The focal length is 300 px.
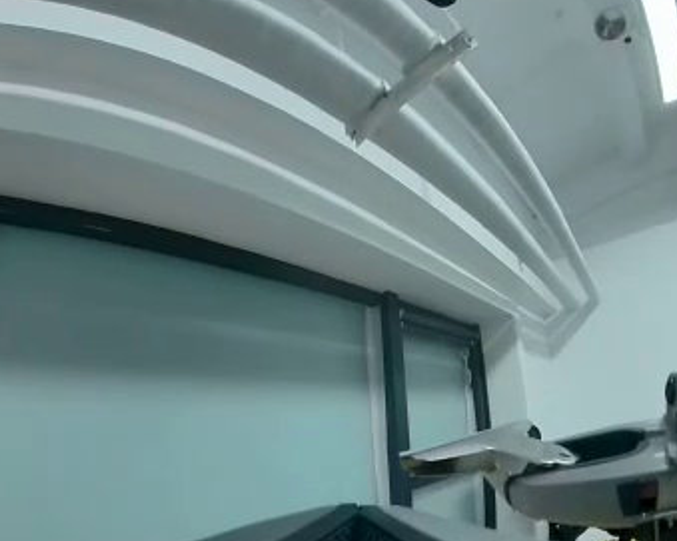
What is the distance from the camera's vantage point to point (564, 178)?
255.6 cm

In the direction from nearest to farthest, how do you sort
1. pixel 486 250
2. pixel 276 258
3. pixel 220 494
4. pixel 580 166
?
pixel 220 494 → pixel 276 258 → pixel 486 250 → pixel 580 166

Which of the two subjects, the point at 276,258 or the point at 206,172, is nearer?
the point at 206,172

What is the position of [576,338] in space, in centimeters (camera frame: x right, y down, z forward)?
(198.8, 46.1, 207.0)

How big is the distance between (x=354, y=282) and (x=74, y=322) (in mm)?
1001

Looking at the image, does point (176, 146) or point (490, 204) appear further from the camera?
point (490, 204)

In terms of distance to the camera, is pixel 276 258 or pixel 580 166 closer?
pixel 276 258

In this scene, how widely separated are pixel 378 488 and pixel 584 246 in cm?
266.1

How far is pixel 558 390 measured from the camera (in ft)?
6.60

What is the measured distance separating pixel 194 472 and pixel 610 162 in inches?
147.49

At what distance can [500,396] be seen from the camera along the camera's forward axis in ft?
5.24

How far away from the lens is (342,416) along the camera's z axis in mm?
1089

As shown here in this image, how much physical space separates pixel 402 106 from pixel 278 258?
2.045 ft

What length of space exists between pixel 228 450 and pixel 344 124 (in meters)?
1.02

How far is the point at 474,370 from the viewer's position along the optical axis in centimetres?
174.1

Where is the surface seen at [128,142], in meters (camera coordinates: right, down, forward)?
(-0.475, -0.317, 0.635)

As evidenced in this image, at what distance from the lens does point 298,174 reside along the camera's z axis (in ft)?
3.23

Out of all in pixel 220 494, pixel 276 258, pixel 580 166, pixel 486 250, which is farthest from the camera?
pixel 580 166

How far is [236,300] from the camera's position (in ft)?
3.35

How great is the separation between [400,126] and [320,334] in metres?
0.78

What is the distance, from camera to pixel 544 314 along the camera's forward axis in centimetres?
225.8

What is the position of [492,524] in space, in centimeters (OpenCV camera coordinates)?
(95.3, 149.2, 126.7)

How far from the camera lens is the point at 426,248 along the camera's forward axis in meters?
1.32
